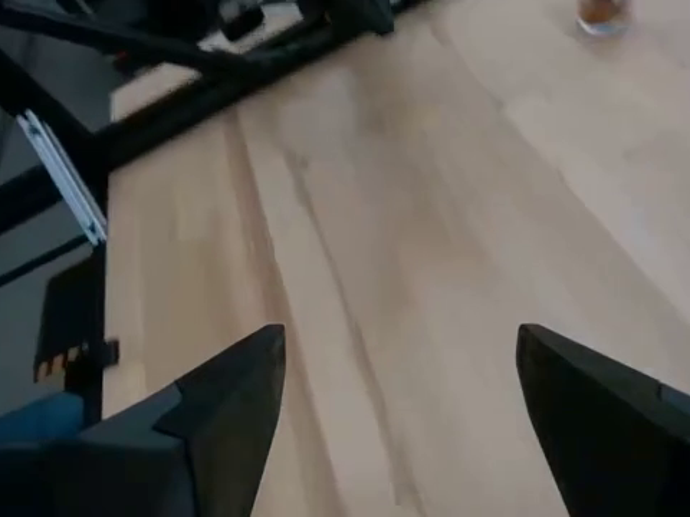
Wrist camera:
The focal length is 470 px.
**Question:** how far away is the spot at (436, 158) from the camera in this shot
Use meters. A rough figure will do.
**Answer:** About 0.41 m.

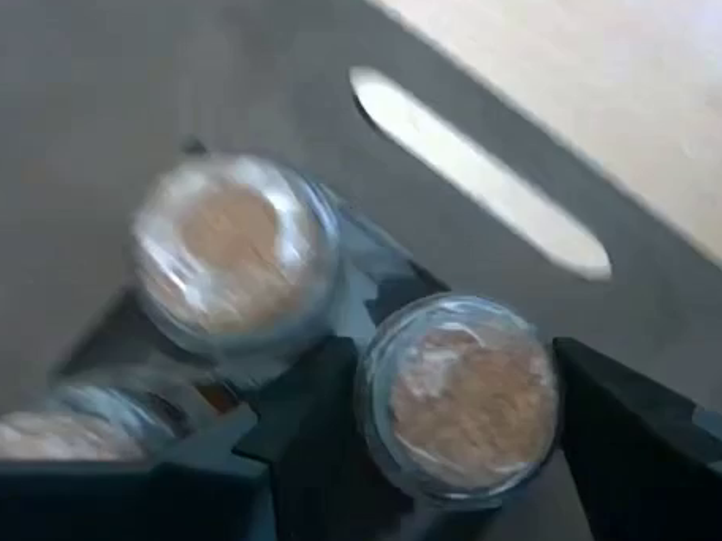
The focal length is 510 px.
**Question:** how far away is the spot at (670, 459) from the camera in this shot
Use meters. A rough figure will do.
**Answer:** About 0.06 m.

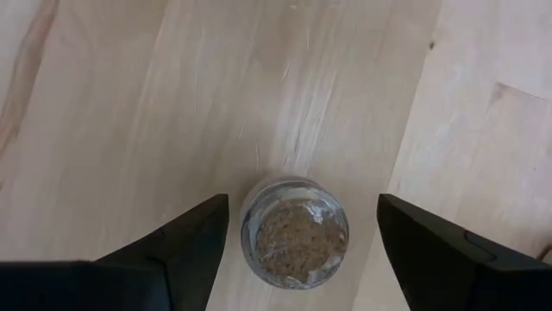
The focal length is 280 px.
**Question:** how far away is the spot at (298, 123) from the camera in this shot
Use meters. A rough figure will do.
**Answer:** About 0.15 m.

